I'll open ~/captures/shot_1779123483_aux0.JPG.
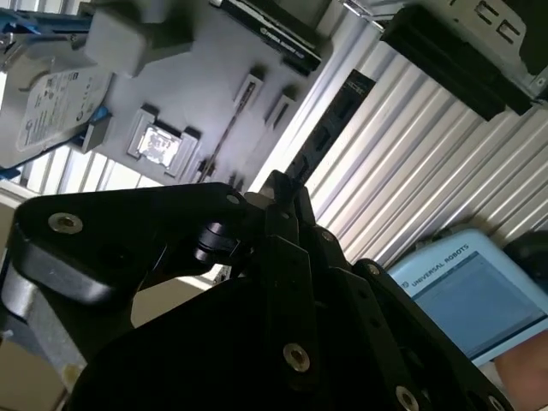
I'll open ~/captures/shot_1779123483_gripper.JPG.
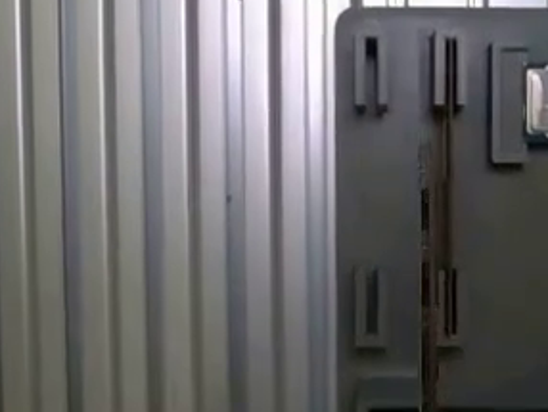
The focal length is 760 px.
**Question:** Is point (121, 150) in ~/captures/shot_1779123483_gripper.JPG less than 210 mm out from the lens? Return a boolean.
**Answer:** False

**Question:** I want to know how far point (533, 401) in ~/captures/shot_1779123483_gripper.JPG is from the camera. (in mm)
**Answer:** Roughly 353 mm

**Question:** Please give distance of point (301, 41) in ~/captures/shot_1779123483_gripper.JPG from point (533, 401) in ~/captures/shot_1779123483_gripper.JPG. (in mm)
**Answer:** Roughly 207 mm

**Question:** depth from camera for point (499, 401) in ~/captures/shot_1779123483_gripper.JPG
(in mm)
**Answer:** Roughly 354 mm

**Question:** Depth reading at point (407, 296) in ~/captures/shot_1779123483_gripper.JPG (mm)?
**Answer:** Roughly 357 mm

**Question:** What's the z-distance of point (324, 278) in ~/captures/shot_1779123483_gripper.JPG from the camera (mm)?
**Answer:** Roughly 369 mm

